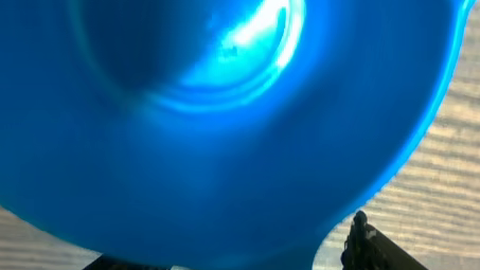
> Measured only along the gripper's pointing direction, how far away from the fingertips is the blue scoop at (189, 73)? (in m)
0.024 meters.
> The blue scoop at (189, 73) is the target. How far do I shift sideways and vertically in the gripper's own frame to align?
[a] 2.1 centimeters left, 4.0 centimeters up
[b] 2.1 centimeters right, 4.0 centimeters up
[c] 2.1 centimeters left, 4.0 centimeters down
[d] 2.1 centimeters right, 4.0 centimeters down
a
